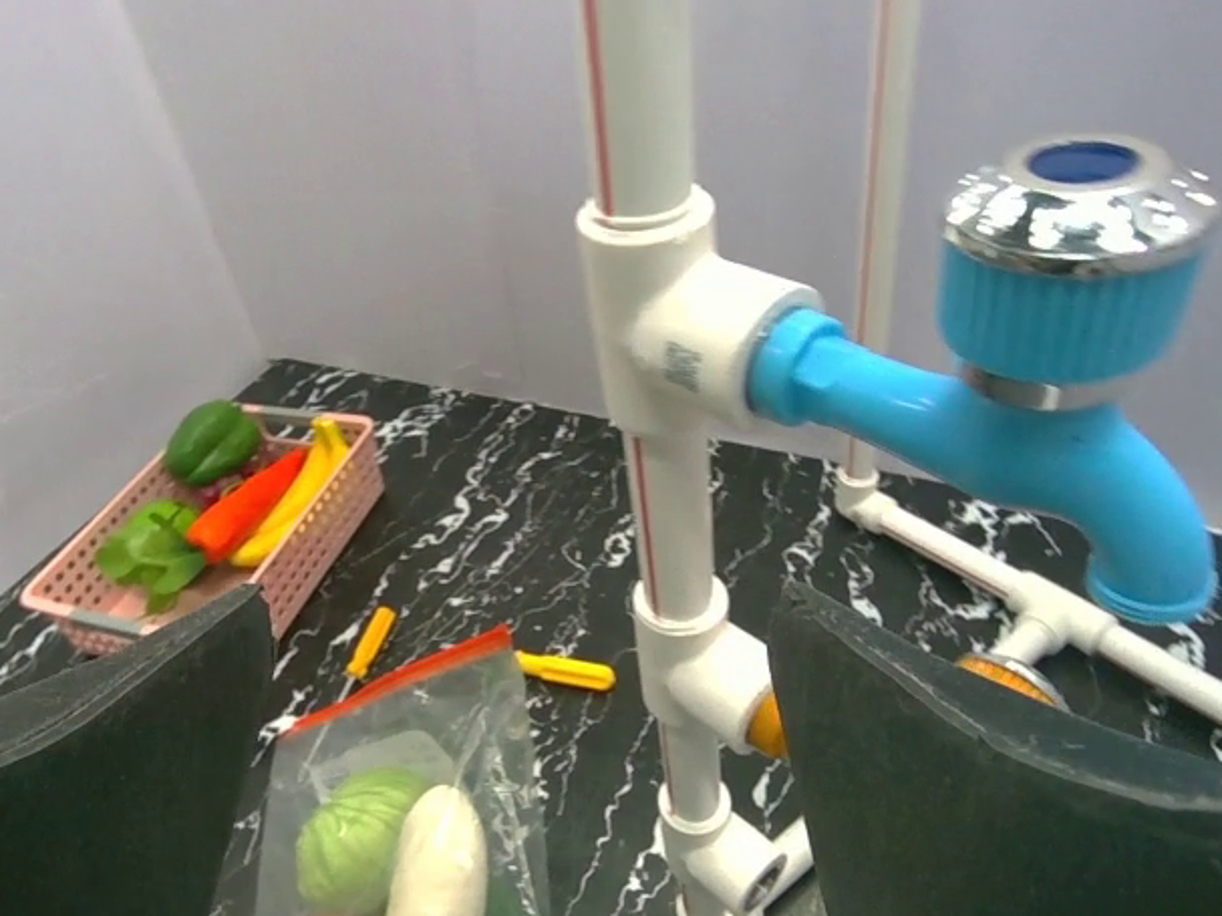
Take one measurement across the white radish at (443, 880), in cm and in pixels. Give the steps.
Real span ≈ 5.2 cm
Edges: (393, 873), (485, 886)
Span in pixels = √((485 - 393)² + (886 - 873)²) = 93 px
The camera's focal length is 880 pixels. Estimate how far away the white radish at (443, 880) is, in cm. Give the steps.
Depth = focal length × real span / span in pixels = 880 × 5.2 / 93 = 49.2 cm
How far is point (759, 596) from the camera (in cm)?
73.2
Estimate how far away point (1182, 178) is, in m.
0.130
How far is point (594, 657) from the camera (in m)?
0.709
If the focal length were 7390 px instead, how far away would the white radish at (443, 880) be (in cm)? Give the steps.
Depth = focal length × real span / span in pixels = 7390 × 5.2 / 93 = 413.2 cm
